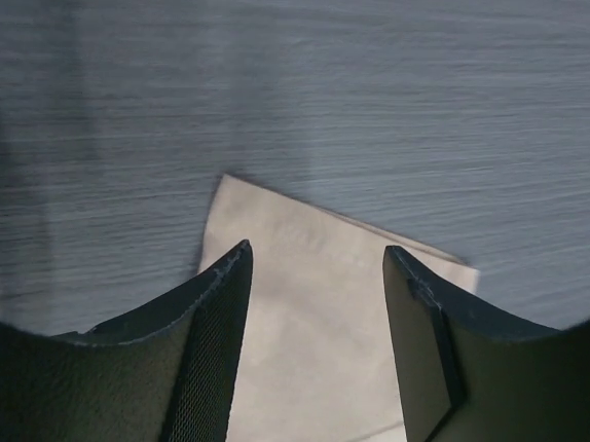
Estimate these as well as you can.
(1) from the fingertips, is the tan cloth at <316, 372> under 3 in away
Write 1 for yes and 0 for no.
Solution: 0
